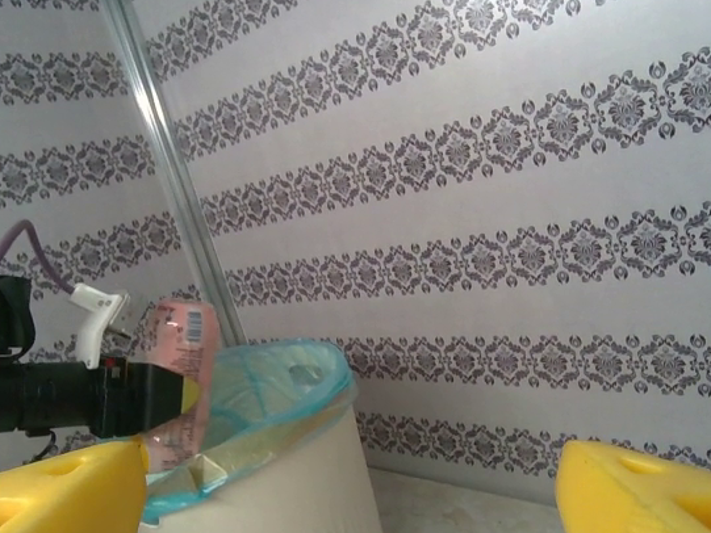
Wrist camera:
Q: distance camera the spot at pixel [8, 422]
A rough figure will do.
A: 39 centimetres
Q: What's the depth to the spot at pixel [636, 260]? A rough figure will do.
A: 53 centimetres
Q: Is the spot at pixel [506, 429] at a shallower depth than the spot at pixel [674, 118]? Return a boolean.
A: False
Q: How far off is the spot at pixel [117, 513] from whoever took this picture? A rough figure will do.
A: 8 centimetres
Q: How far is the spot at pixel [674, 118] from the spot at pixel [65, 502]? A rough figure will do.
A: 55 centimetres
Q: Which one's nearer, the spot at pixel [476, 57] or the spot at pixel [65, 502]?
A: The spot at pixel [65, 502]
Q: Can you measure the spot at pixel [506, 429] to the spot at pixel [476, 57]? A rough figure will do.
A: 47 centimetres
